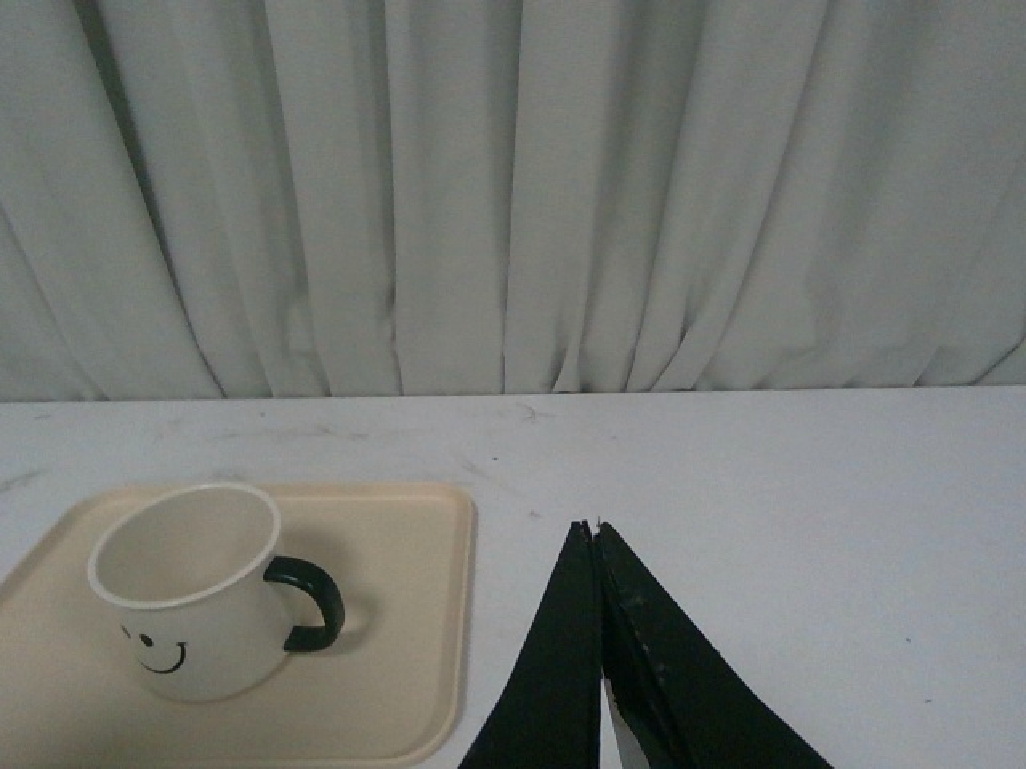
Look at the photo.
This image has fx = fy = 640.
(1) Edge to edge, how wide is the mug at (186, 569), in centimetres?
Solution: 8.4 cm
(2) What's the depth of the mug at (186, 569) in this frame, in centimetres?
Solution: 38.2 cm
